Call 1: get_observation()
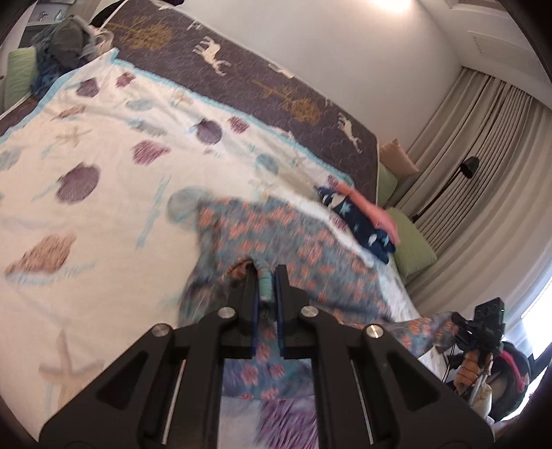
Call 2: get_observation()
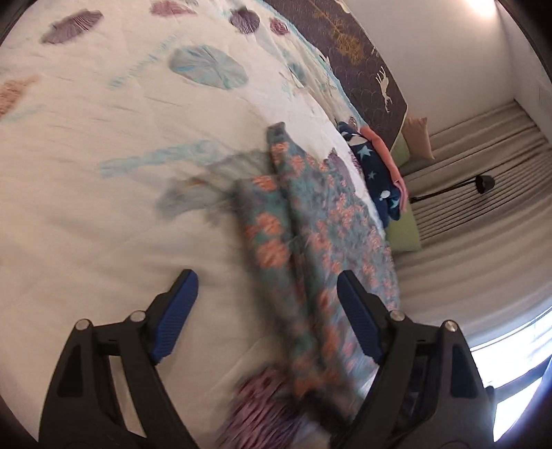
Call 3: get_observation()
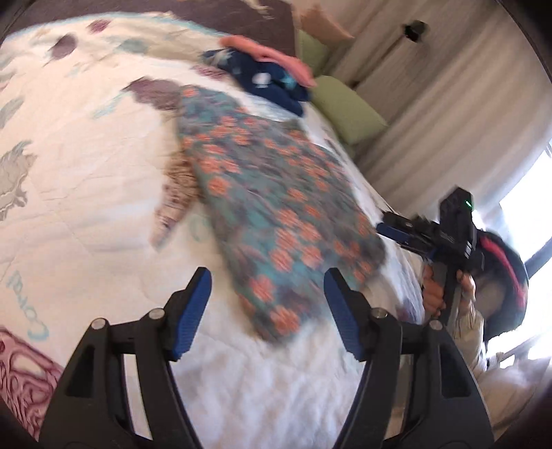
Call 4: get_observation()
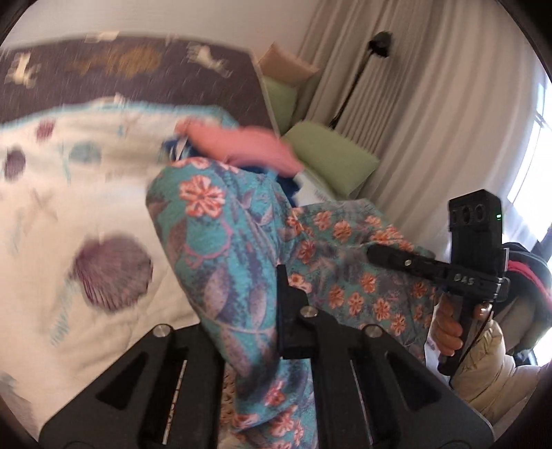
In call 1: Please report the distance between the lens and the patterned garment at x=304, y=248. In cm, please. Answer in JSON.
{"estimate_cm": 40.6}
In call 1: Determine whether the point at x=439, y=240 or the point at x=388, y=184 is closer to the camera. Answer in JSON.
{"estimate": "point at x=439, y=240"}
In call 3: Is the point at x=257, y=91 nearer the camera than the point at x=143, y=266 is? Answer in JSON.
{"estimate": false}
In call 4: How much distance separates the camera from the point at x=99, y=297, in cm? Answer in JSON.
{"estimate_cm": 16.5}
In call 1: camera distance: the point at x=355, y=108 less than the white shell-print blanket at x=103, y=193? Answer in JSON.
{"estimate": false}
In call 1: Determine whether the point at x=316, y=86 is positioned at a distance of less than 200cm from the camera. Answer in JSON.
{"estimate": true}
